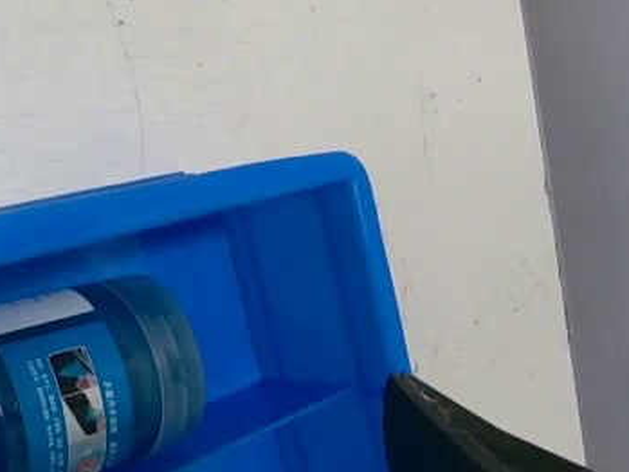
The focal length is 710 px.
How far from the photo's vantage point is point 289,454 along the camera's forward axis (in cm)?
31.8

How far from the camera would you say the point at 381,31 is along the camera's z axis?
0.415 metres

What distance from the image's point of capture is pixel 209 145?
0.325 metres

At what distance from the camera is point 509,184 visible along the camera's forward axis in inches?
19.09

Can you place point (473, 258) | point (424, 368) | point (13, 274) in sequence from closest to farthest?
point (13, 274) → point (424, 368) → point (473, 258)

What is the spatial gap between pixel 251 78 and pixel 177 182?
147 millimetres

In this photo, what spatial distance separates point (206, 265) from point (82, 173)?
6.7cm

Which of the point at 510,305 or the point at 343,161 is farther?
the point at 510,305

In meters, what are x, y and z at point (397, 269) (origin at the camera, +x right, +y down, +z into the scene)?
(0.045, 0.019, 0.401)

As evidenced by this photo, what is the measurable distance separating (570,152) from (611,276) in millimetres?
97

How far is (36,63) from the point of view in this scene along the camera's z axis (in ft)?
0.893

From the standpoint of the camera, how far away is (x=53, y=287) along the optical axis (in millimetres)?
261

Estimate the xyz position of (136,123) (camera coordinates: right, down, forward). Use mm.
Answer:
(-76, -48, 300)

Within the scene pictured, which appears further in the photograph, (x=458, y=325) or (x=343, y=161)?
(x=458, y=325)

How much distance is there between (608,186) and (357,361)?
0.348 m

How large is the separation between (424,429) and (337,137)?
27.3 cm

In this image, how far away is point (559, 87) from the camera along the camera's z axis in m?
0.568

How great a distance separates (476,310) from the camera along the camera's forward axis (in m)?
0.447

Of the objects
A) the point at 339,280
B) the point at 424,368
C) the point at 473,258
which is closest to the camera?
the point at 339,280

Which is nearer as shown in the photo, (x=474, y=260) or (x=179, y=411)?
(x=179, y=411)

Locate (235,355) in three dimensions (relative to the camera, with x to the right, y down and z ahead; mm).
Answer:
(-35, 53, 312)

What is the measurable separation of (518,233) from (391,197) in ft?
0.399

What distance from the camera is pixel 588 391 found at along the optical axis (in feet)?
1.897
